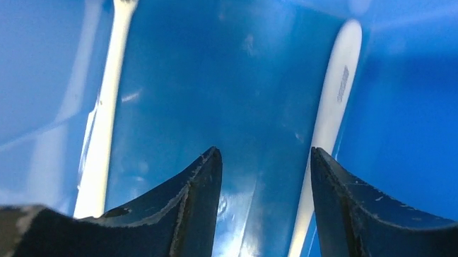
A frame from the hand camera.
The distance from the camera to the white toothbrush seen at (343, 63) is 6 inches.
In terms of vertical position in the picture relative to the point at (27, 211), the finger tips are further up.
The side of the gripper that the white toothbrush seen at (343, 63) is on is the right.
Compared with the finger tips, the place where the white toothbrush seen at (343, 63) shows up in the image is higher.
